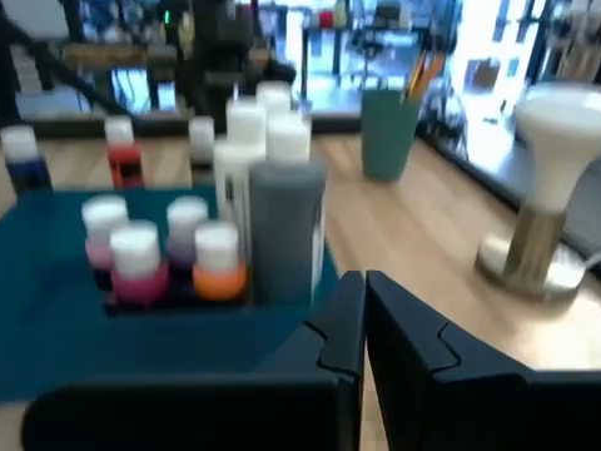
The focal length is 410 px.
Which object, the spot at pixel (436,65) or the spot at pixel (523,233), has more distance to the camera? the spot at pixel (436,65)
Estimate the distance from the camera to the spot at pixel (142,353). around 25.3cm
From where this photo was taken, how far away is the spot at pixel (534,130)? around 30.5cm
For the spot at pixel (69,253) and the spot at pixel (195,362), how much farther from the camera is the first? around 14.3cm
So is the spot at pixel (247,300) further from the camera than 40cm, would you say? no
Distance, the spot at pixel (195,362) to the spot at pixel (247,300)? around 5.0cm
